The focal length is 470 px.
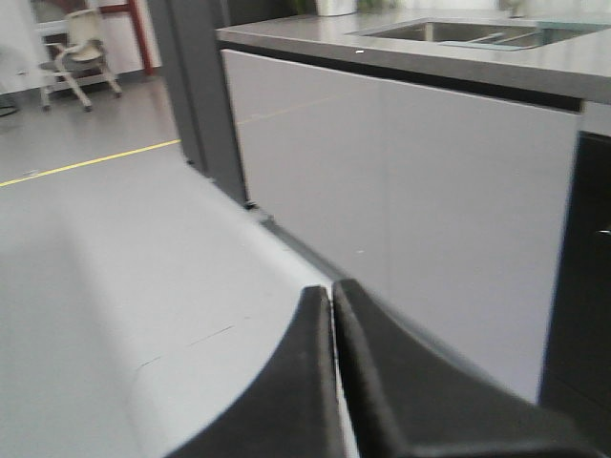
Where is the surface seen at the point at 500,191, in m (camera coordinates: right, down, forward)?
(0.395, -0.029, 0.912)

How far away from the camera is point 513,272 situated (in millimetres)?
946

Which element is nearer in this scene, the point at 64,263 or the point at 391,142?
the point at 391,142

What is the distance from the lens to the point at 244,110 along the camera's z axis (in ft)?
6.00

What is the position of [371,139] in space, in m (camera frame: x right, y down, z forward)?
(0.196, -0.171, 1.208)

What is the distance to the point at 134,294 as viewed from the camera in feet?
5.55

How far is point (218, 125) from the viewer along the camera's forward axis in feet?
7.20

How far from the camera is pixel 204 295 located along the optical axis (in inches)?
64.46

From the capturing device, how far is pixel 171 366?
1.34 meters

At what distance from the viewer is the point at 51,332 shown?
1547 millimetres

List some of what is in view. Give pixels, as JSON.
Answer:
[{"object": "office chair", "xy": [76, 48]}]

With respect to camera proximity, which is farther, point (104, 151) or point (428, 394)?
point (104, 151)

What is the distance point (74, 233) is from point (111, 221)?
0.537 feet

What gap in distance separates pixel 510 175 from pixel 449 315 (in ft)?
1.41

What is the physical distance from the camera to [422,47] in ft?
3.47

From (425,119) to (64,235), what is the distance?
1803 mm

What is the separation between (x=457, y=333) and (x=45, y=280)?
153.0 centimetres

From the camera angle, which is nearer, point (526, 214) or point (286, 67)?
point (526, 214)
